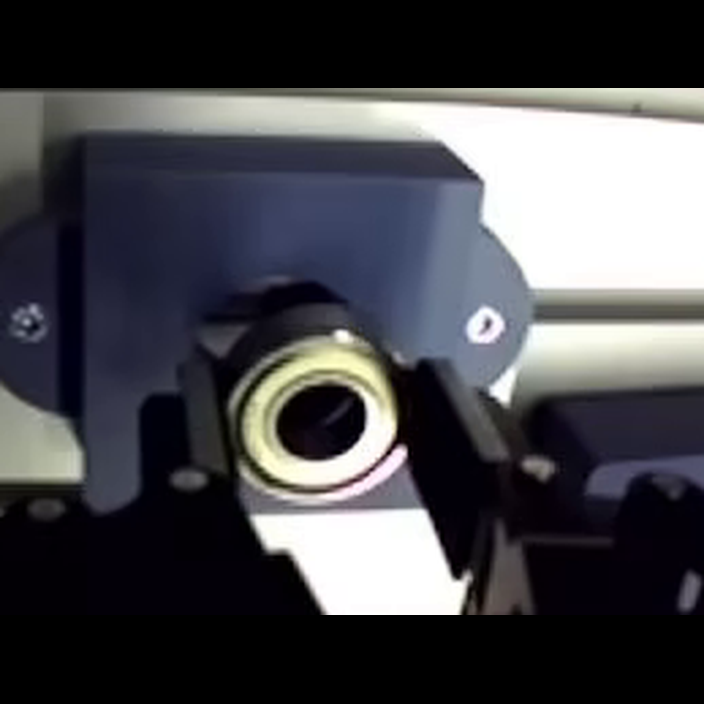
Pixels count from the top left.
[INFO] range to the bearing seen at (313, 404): 18.1cm
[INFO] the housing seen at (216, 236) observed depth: 18.7cm
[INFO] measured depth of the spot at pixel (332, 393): 18.2cm
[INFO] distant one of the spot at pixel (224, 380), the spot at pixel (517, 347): the spot at pixel (517, 347)
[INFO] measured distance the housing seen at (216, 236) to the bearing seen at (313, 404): 3.6cm
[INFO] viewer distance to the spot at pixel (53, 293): 20.1cm
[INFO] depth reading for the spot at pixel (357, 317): 18.0cm
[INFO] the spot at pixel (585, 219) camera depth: 23.2cm
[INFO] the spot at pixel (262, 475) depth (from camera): 18.0cm
